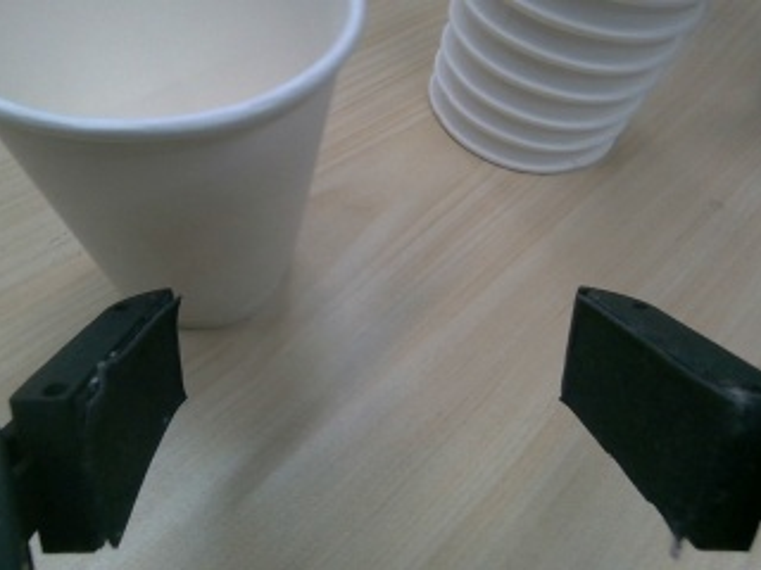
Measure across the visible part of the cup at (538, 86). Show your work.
Physical size ≈ 8.3 cm
Endpoints: (431, 86), (650, 86)
Apparent size = 650 - 431 = 219 px
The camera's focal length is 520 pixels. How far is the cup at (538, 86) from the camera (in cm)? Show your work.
Distance from the camera = focal length * physical size / apparent size = 520 * 8.3 / 219 = 19.7 cm
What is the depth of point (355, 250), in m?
0.189
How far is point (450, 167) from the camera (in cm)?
21.6
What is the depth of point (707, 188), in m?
0.221
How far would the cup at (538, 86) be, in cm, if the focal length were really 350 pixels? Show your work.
Distance from the camera = focal length * physical size / apparent size = 350 * 8.3 / 219 = 13.3 cm
